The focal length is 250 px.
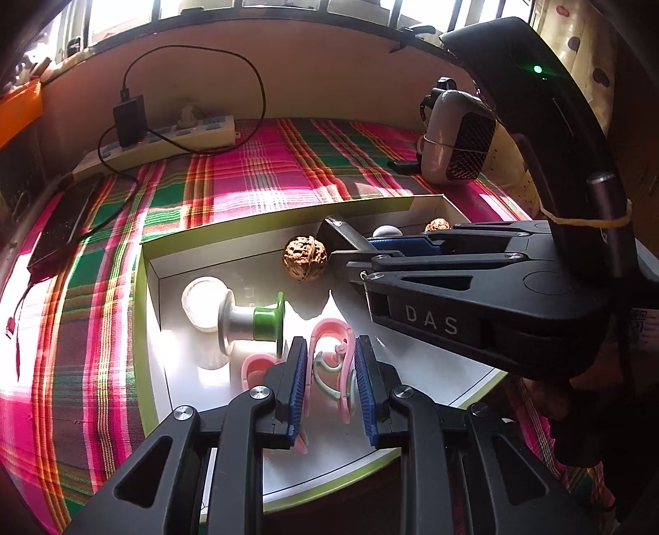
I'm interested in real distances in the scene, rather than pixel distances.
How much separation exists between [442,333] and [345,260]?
0.089 m

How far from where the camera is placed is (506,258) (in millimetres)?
74

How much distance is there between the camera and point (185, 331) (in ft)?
0.417

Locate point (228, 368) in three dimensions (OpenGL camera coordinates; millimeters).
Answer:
(-53, -47, -120)

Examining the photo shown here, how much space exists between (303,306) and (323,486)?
4.00 inches

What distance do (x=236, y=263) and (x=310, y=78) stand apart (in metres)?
0.382

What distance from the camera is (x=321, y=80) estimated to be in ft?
1.134

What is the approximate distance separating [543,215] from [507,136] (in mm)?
279

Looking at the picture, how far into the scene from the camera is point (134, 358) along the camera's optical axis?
8.0 centimetres

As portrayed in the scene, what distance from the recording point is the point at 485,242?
115mm

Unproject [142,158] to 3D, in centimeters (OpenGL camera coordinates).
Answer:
(-24.4, 15.7, -23.6)

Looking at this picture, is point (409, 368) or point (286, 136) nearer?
point (409, 368)

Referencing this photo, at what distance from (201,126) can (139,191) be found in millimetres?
135

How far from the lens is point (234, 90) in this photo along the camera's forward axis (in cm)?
31.2

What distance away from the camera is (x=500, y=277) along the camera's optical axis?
0.204 ft

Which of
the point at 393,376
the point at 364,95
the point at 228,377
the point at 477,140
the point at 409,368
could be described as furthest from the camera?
the point at 364,95

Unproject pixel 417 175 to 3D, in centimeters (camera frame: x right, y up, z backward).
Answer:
(11.7, 13.8, -30.5)

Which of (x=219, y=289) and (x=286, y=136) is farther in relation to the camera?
(x=286, y=136)

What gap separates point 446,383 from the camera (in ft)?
0.439

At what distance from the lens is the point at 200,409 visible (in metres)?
0.103

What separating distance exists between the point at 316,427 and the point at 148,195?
0.837 feet

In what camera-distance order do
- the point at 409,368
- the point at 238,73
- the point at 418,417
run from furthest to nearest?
the point at 238,73, the point at 409,368, the point at 418,417

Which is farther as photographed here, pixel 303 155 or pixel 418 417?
pixel 303 155
